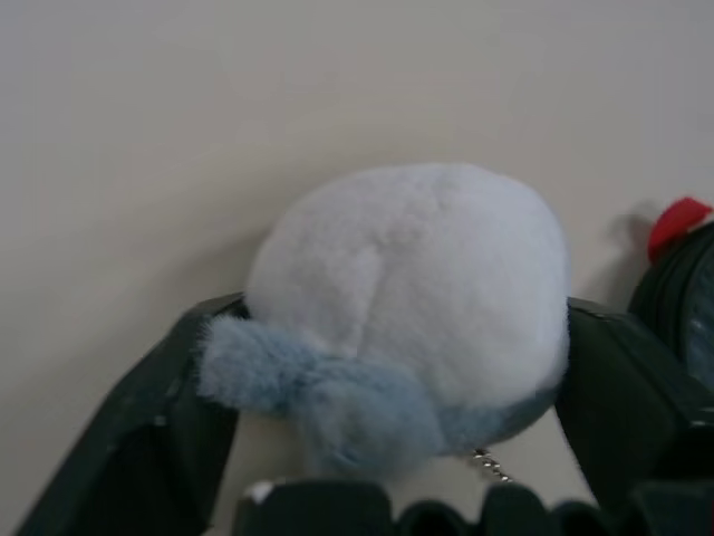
What's the depth to the spot at [264, 318]? Report lengths in cm. A rough figure will do. Leave out the unit.
8

Looking at this photo, what's the depth of the spot at [610, 361]? Report lengths in cm. A rough figure will do. Leave out the unit.
7

Tell me the distance between the spot at [270, 289] and the spot at [610, 361]. Report lengths in cm. A rough figure will do. Leave out the unit.
6

Estimate, in the real 3D scene, the distance from the spot at [264, 318] to the spot at [437, 280]. Report lengths in cm. A rough figure will do. Leave out the unit.
3

what is distance between the spot at [518, 336] and the spot at [344, 351]
Report lengths in cm. A rough figure will do. Leave out the unit.
3

Find the depth of the spot at [344, 351]. Report lengths in cm. A rough figure will do. Leave out the unit.
7

Check: the spot at [270, 289] nearer than 5 cm to camera? (yes/no)
No.

